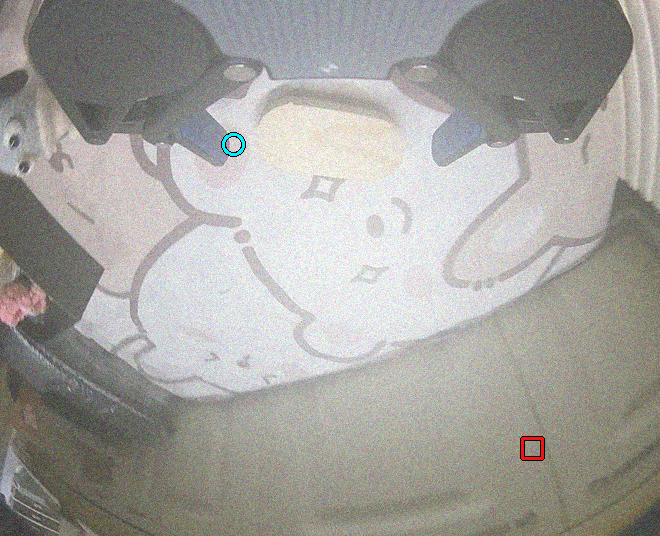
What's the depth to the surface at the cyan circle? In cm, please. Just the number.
19.6
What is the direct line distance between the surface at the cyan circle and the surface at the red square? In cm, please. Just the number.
38.0
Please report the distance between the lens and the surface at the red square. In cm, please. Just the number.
19.9
